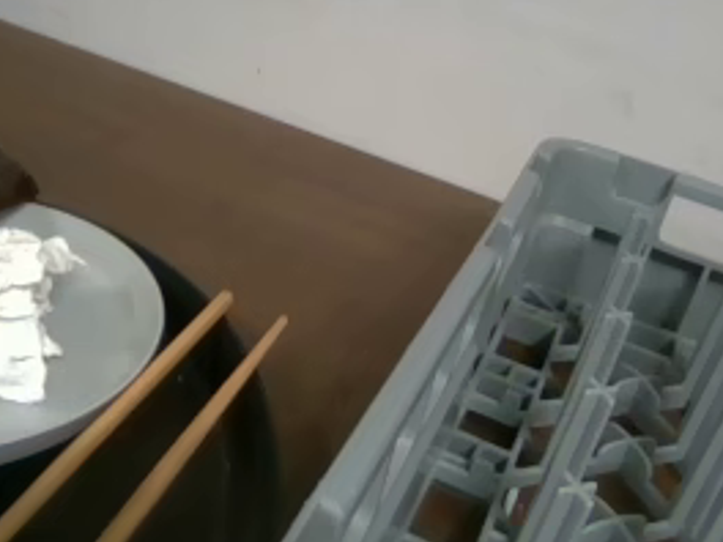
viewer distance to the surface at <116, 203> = 52.4cm
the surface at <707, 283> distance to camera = 48.4cm
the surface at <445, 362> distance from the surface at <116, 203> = 28.9cm
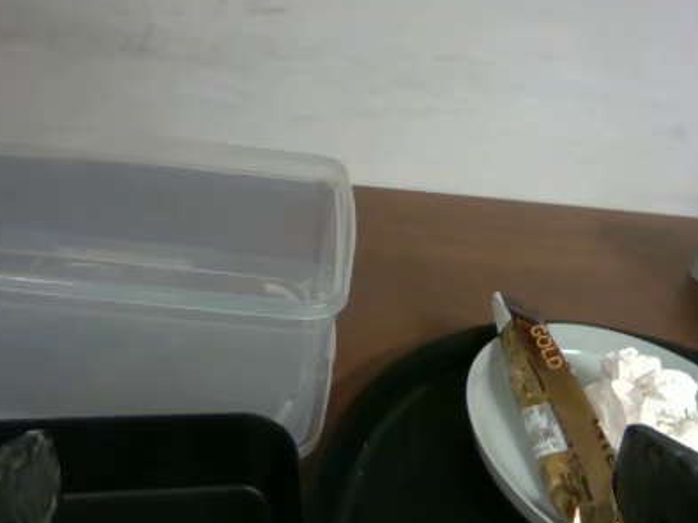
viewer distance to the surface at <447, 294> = 46.6cm
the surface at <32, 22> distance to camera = 53.0cm
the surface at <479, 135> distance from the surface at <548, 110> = 7.5cm
